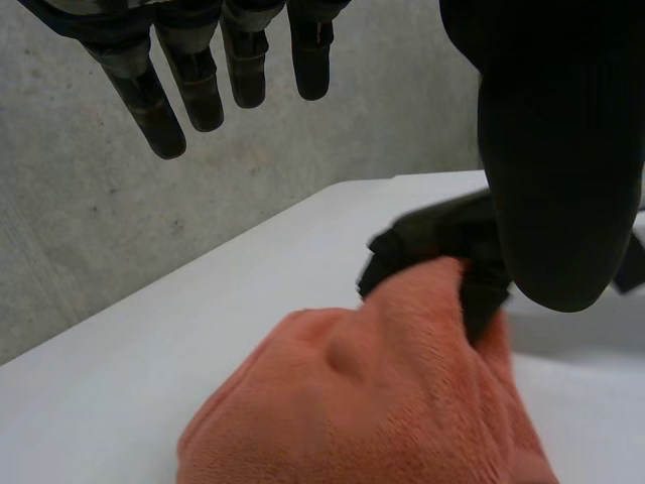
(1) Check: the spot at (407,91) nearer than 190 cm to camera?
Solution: Yes.
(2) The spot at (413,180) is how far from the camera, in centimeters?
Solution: 81.6 cm.
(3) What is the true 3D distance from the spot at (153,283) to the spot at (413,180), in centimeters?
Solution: 53.6 cm.
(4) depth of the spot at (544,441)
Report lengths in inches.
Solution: 9.2 in.
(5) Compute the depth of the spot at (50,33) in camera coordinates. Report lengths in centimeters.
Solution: 56.1 cm.
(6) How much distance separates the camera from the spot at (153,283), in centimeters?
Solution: 68.2 cm.
